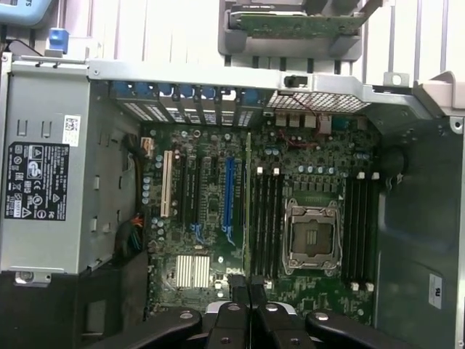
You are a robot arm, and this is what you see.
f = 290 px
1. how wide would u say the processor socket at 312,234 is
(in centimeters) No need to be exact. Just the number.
8
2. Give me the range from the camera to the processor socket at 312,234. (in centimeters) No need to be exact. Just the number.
39
